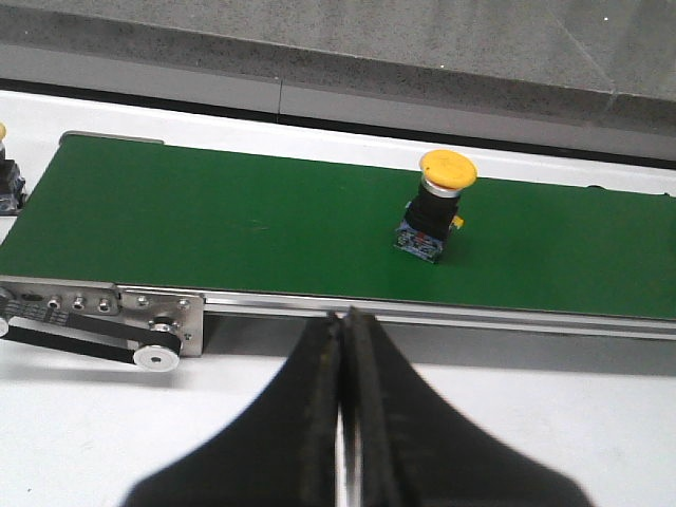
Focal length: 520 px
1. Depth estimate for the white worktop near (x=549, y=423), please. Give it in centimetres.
37.8
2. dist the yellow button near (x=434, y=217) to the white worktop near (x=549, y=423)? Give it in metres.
0.174
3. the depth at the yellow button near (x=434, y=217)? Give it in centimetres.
35.2
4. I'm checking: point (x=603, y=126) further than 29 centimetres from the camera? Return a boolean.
True
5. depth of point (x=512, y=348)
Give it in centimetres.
42.3
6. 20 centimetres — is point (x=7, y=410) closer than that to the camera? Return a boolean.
False
